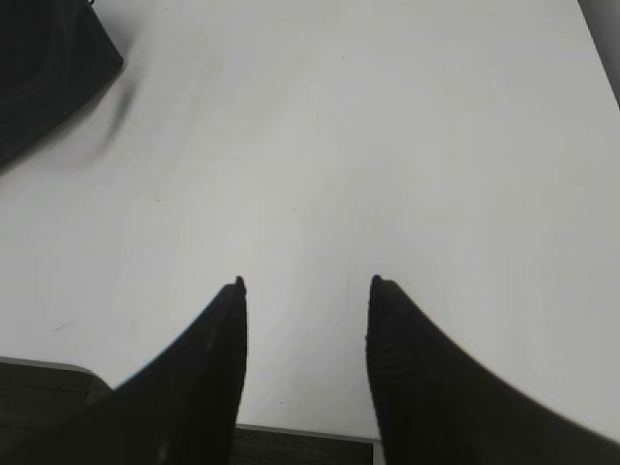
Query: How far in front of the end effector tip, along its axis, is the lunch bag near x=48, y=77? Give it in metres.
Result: 0.288 metres
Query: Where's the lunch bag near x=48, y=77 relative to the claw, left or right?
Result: Left
